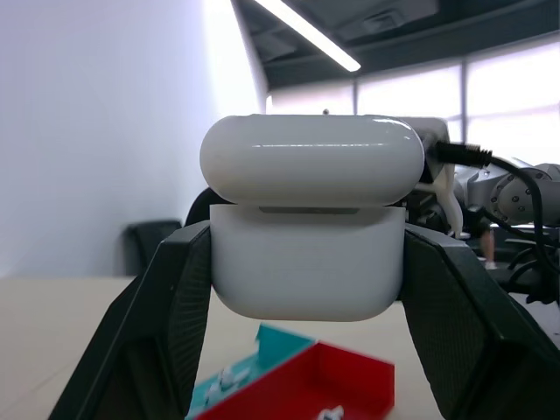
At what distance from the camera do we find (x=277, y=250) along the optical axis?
8.5 cm

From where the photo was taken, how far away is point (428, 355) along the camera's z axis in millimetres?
76

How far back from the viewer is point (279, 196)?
7.9 cm

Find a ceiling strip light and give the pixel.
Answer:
[307, 34]

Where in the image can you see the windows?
(490,91)

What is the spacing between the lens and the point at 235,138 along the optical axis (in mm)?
78

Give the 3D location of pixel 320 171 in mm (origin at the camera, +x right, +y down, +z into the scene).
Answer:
(9, -9, 75)

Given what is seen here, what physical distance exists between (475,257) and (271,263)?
45mm

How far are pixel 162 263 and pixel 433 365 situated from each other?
0.203ft

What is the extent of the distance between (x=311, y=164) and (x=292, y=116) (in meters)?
0.014

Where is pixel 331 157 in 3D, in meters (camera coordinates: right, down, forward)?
(0.011, -0.012, 0.075)

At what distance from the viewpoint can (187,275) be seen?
0.072 m

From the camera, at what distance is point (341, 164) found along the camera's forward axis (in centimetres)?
7.5

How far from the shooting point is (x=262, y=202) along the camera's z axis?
0.270 ft

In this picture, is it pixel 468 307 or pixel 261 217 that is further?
pixel 261 217

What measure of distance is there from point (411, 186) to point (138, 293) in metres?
0.063

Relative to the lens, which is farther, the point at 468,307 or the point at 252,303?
the point at 252,303

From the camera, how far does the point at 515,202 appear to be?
1.000ft
